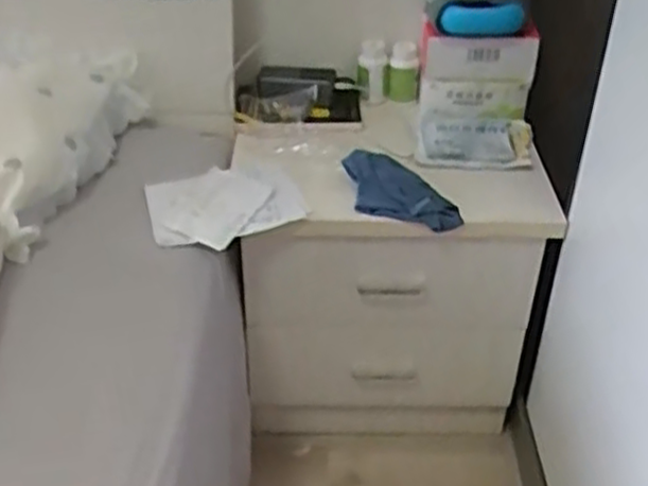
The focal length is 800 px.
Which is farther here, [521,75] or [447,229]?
[521,75]

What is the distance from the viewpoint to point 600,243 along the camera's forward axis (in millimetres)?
1156

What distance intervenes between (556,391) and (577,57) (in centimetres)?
53.4

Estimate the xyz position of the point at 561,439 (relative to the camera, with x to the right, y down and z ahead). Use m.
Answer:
(0.381, 0.315, 1.295)

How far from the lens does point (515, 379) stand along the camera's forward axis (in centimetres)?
130.7

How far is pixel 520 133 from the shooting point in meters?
1.301

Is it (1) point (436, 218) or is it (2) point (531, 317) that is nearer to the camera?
(1) point (436, 218)

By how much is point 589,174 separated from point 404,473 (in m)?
0.601

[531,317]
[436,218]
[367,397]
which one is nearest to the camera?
[436,218]

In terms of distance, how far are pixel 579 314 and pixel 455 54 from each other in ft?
1.472

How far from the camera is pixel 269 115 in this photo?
4.309 feet

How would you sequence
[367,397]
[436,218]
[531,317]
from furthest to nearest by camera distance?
[367,397], [531,317], [436,218]

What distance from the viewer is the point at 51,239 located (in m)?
1.028

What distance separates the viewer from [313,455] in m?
1.379

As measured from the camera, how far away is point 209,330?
1037 millimetres

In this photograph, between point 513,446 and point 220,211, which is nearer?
point 220,211

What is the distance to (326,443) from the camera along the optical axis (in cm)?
141.2

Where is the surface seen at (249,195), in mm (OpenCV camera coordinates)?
(-106, -68, 1151)

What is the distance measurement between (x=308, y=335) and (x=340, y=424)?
20.8 cm

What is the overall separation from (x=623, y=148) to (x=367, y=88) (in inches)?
17.56

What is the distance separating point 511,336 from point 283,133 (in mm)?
483

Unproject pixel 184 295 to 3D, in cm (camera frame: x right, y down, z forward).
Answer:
(-18.1, 6.8, 104.1)

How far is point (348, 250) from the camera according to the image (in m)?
1.149
